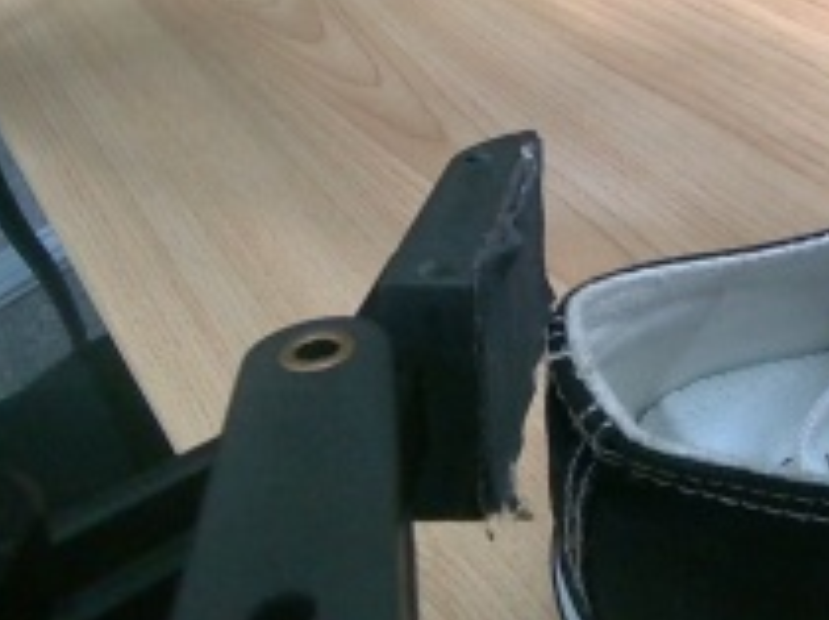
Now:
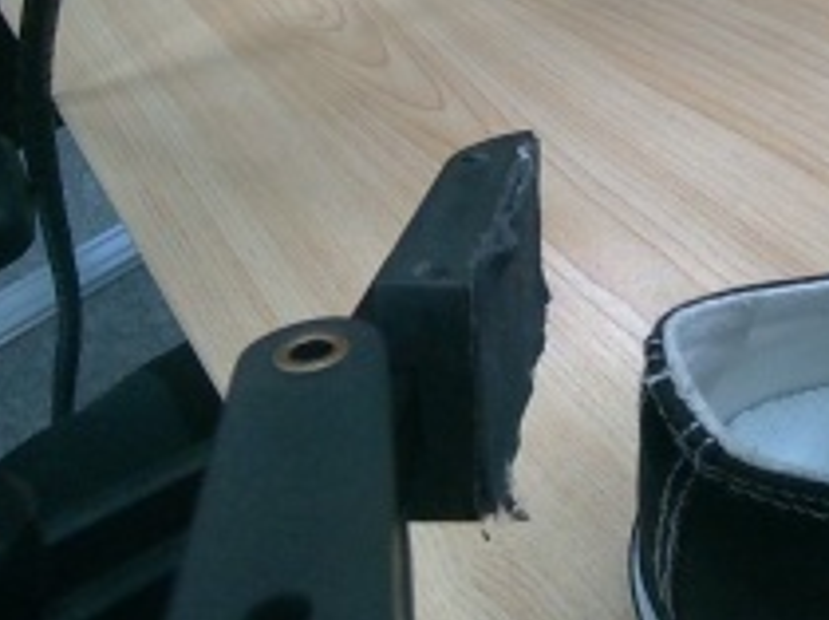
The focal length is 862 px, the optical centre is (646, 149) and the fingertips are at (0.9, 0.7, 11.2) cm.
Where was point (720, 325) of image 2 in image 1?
[632, 301]
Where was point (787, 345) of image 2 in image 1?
[713, 322]
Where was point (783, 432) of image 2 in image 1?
[711, 413]
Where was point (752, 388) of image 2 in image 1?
[677, 368]
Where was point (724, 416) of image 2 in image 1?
[646, 398]
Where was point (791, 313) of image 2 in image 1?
[715, 288]
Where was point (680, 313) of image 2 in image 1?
[587, 289]
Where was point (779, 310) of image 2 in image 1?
[700, 284]
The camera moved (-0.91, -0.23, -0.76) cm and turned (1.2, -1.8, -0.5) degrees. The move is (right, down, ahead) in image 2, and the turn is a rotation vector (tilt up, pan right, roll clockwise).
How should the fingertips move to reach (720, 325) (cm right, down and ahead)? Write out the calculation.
In image 1: (632, 301)
Lens distortion: small
With the camera's turn undone = (632, 301) rotated by (-1.2, 1.8, 0.5) degrees = (658, 320)
Disparity in x = 658 - 720 = -62 px
Pixels from centre = 658 - 646 = 12 px
Depth = (focal length * move right - pixels from centre * move ahead) / disparity = (862 * (-0.91) - 12 * (-0.76)) / (-62) = (-784.42 - (-9.12)) / (-62) = -775.3 / (-62) = 12.5 cm
Right of the camera = (x - centre x) * depth / focal length = (720 - 646) * 12.5 / 862 = 1.1 cm
Down from the camera = (y - centre y) * depth / focal length = (325 - 149) * 12.5 / 862 = 2.6 cm
Offset = (right, down, depth) - fingertips = (1.1, 2.6, 12.5) - (0.9, 0.7, 11.2) = (0.2, 1.9, 1.3) cm
Would the fingertips close on that exact spot? no
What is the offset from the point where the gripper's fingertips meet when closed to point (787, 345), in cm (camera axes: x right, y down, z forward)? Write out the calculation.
In image 1: (713, 322)
Lens distortion: small
With the camera's turn undone = (713, 322) rotated by (-1.2, 1.8, 0.5) degrees = (739, 342)
Disparity in x = 739 - 787 = -48 px
Pixels from centre = 739 - 646 = 93 px
Depth = (focal length * move right - pixels from centre * move ahead) / disparity = (862 * (-0.91) - 93 * (-0.76)) / (-48) = (-784.42 - (-70.68)) / (-48) = -713.74 / (-48) = 14.9 cm
Right of the camera = (x - centre x) * depth / focal length = (787 - 646) * 14.9 / 862 = 2.4 cm
Down from the camera = (y - centre y) * depth / focal length = (345 - 149) * 14.9 / 862 = 3.4 cm
Offset = (right, down, depth) - fingertips = (2.4, 3.4, 14.9) - (0.9, 0.7, 11.2) = (1.5, 2.7, 3.7) cm
Would the fingertips close on that exact spot? no
